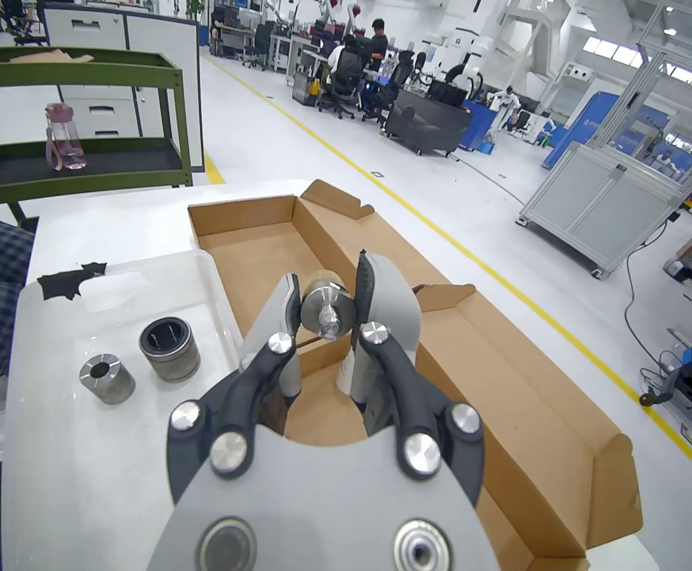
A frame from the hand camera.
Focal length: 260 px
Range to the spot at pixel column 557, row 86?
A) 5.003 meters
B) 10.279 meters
A
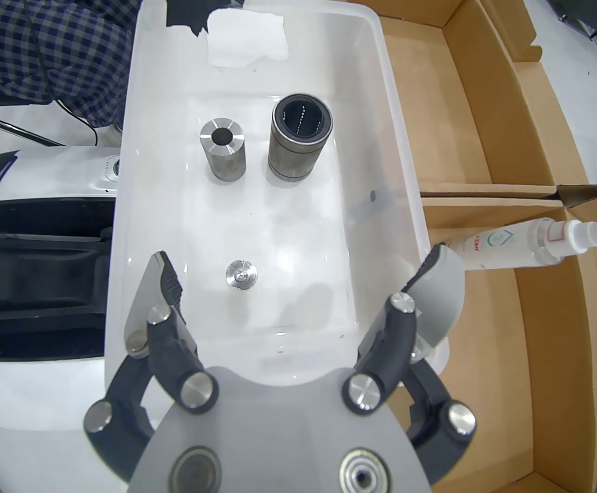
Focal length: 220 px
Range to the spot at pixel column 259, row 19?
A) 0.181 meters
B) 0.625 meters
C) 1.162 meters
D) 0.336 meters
A
